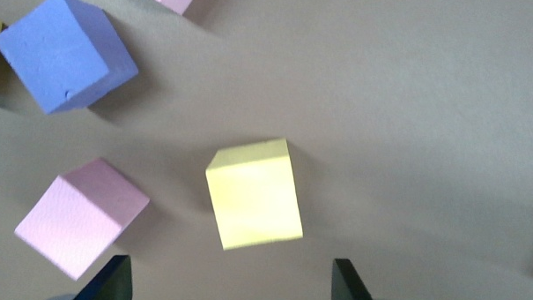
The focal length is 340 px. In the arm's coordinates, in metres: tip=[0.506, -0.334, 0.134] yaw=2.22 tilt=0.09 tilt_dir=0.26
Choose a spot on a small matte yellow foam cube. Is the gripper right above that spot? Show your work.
Small matte yellow foam cube: pixel (249, 178)
Spot straight below the gripper: (242, 216)
Error right in the picture ≈ 0.006 m
Error up in the picture ≈ 0.028 m
Picture right, in the arm's axes = (cos(yaw), sin(yaw)) = (cos(2.22), sin(2.22)) = (-0.605, 0.797)
Picture up, in the arm's axes = (-sin(yaw), cos(yaw)) = (-0.797, -0.605)
Move = error right * picture right + error up * picture up = 0.006 * (-0.605, 0.797) + 0.028 * (-0.797, -0.605) = (-0.026, -0.012) m
New position = tip + move = (0.506, -0.334) + (-0.026, -0.012) = (0.480, -0.346) m
Length of the move = sqrt((-0.026)^2 + (-0.012)^2) = 0.029 m
Lined up (within 0.02 m)? 0.029 >= 0.02, so no
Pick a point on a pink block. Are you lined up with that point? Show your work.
Pink block: pixel (89, 205)
Spot straight below the gripper: (242, 216)
Error right in the picture ≈ -0.111 m
Error up in the picture ≈ 0.008 m
Picture right, in the arm's axes = (cos(yaw), sin(yaw)) = (cos(2.22), sin(2.22)) = (-0.605, 0.797)
Picture up, in the arm's axes = (-sin(yaw), cos(yaw)) = (-0.797, -0.605)
Move = error right * picture right + error up * picture up = -0.111 * (-0.605, 0.797) + 0.008 * (-0.797, -0.605) = (0.061, -0.093) m
New position = tip + move = (0.506, -0.334) + (0.061, -0.093) = (0.567, -0.427) m
Length of the move = sqrt(0.061^2 + (-0.093)^2) = 0.111 m
Lined up (within 0.02 m)? 0.111 >= 0.02, so no
